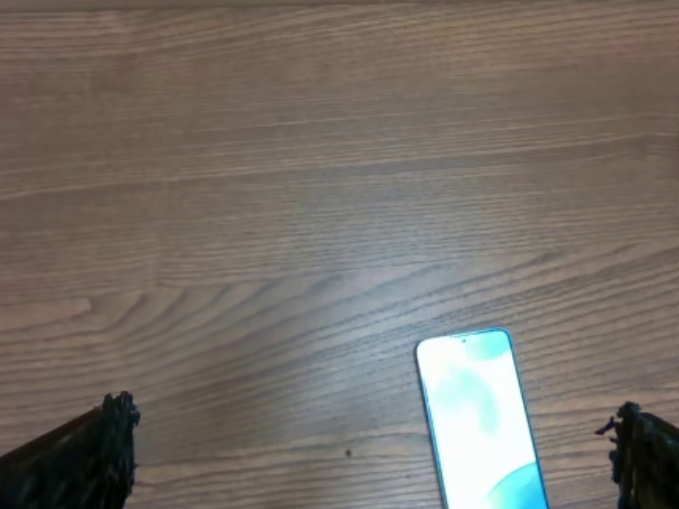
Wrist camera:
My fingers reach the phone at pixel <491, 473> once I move 3.2 inches to the right, 9.2 inches down and 7.4 inches forward.
